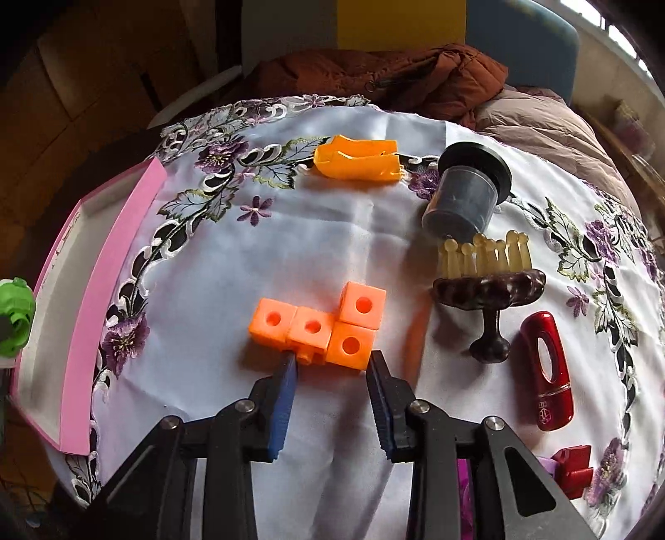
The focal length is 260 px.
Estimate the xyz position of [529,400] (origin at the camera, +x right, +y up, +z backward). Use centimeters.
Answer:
(11.9, -6.5, -10.8)

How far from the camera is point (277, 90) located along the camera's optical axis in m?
0.413

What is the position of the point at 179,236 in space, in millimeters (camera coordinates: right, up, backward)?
(-129, 47, -187)

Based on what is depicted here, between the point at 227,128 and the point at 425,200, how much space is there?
0.856 feet

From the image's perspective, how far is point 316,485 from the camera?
99 mm

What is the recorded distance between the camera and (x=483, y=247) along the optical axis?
0.319 feet

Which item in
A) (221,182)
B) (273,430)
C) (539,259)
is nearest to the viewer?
(273,430)

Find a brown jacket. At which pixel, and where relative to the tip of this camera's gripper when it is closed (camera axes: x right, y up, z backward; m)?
(374, 79), offset (0.086, 0.456, -0.244)

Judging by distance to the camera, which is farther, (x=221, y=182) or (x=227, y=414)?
(x=221, y=182)

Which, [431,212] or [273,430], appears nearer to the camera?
[273,430]

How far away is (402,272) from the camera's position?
0.494 ft

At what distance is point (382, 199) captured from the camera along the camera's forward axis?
17.9cm

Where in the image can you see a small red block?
(574, 470)

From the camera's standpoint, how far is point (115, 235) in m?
0.158

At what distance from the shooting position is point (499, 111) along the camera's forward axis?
12.40 inches

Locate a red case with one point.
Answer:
(549, 370)

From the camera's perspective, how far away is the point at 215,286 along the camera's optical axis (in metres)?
0.153

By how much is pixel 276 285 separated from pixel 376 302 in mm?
63

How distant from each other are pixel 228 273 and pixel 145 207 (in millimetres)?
146
